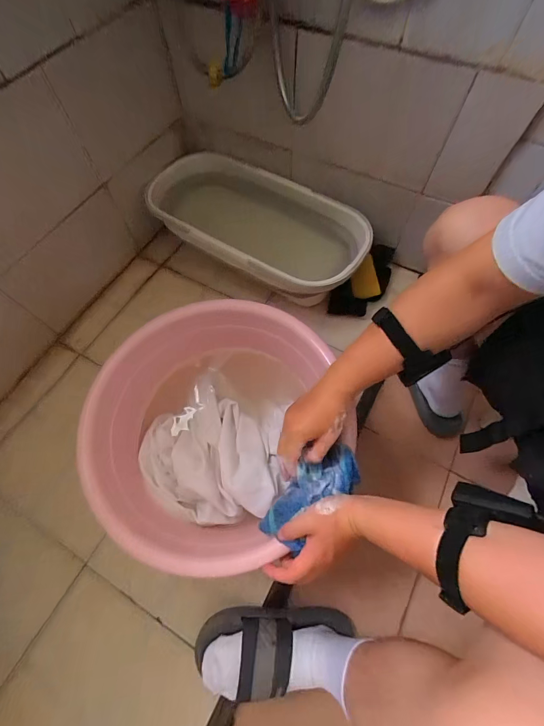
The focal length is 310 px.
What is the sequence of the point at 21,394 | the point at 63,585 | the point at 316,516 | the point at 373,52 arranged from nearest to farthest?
1. the point at 316,516
2. the point at 373,52
3. the point at 63,585
4. the point at 21,394

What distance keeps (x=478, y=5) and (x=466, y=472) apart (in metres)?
0.750

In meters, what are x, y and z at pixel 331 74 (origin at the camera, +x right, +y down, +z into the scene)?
(0.094, -0.450, 0.489)

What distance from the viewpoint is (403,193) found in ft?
2.117

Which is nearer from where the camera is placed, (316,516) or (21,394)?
(316,516)

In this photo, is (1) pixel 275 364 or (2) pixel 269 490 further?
(1) pixel 275 364

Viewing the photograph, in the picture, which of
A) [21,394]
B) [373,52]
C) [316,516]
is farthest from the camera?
[21,394]

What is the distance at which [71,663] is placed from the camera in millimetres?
471

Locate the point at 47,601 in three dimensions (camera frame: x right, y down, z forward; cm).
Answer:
(-36.7, 38.9, 51.1)

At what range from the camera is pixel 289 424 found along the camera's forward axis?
421 mm

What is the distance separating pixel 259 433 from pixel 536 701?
0.429 m

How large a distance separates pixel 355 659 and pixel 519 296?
461 millimetres

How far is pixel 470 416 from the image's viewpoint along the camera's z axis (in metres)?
0.669

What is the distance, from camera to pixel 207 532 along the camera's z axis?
0.492 meters

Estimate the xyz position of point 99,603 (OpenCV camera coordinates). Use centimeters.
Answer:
(-28.4, 39.6, 51.7)

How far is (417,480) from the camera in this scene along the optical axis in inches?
26.91

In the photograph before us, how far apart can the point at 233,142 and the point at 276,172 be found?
12.6 cm

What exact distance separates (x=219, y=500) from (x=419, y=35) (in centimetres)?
82.7

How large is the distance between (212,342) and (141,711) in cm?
57.8

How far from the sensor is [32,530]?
0.563 metres

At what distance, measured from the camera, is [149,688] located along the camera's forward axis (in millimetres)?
475

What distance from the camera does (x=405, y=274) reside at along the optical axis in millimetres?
816
